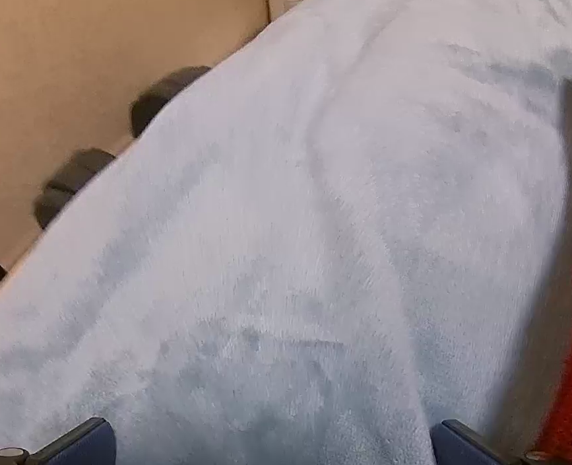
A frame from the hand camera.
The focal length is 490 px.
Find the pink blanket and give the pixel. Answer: The camera can't see the pink blanket from here.
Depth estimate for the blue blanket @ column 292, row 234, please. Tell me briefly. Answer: Roughly 7.7 inches.
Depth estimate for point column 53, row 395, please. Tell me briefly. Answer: Maybe 6.0 inches.
